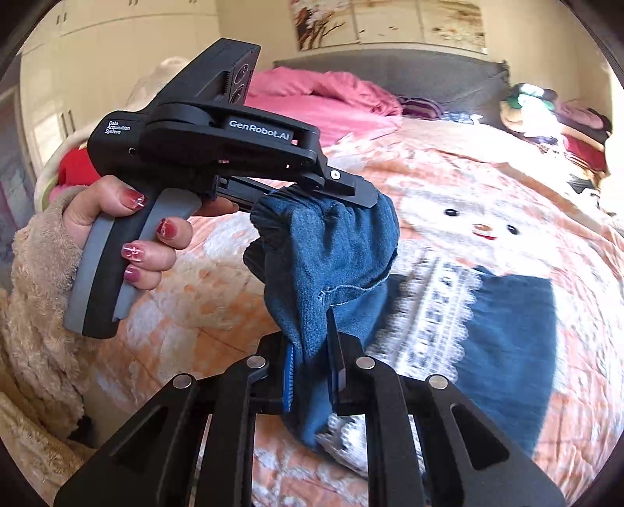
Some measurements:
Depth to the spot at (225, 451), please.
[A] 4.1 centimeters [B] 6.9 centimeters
A
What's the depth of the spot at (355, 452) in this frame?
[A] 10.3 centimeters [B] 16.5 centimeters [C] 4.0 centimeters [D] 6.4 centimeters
A
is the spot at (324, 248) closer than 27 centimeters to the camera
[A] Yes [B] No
A
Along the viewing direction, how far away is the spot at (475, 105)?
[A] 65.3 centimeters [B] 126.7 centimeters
B
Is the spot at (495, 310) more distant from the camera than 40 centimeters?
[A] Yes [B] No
B
